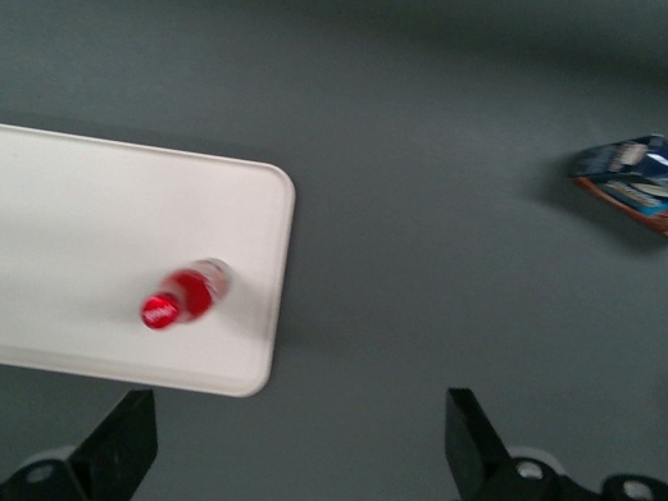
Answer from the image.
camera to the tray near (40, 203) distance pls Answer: 0.547 meters.
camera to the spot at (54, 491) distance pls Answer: 0.092 meters.
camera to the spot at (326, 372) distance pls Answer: 0.583 meters.
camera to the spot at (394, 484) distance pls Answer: 0.599 meters.
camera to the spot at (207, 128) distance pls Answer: 0.552 meters.
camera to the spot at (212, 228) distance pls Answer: 0.560 meters.
